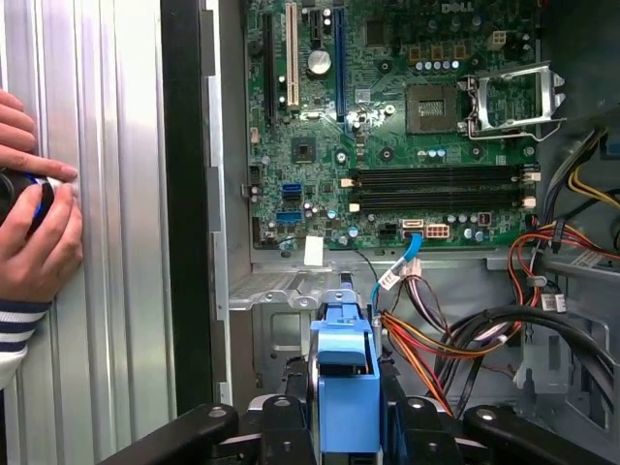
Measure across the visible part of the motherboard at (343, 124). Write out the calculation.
Physical span ≈ 21.9 cm
Opposite edges: (248, 124), (511, 124)
Apparent span = 511 - 248 = 263 px
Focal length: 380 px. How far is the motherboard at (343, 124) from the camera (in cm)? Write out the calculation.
Distance = focal length * physical span / apparent span = 380 * 21.9 / 263 = 31.6 cm
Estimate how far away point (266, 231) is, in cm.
34.0
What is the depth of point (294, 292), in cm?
21.9
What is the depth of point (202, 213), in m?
0.184
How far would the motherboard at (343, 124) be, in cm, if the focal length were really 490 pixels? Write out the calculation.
Distance = focal length * physical span / apparent span = 490 * 21.9 / 263 = 40.8 cm
